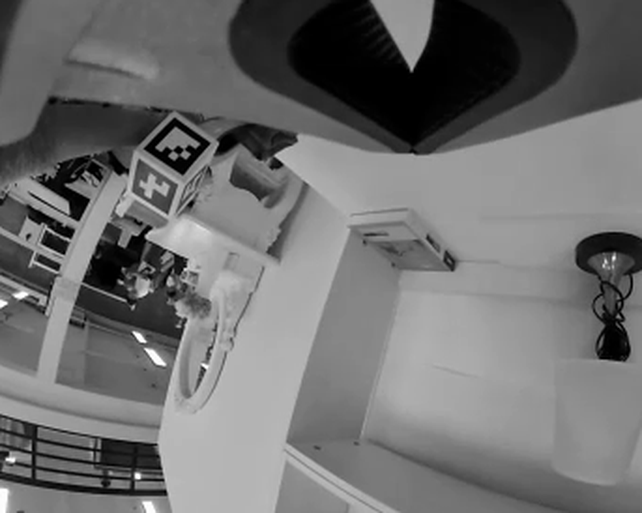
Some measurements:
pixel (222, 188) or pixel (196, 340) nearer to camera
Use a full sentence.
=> Between pixel (222, 188) and pixel (196, 340), the one more in the foreground is pixel (222, 188).
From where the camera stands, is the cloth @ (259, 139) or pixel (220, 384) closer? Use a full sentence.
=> The cloth @ (259, 139) and pixel (220, 384) differ in depth, and the closer of them is the cloth @ (259, 139).
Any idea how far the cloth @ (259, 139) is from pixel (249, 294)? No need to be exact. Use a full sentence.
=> Taking depth into account, the cloth @ (259, 139) and pixel (249, 294) are 112 centimetres apart.
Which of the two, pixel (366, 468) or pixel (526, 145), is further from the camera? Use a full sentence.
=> Of pixel (366, 468) and pixel (526, 145), the one with the larger depth is pixel (366, 468).
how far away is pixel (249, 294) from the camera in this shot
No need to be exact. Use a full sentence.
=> The z-distance from the camera to pixel (249, 294) is 144 centimetres.
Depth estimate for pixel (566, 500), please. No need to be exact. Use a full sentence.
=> By my estimate, pixel (566, 500) is 26 centimetres from the camera.
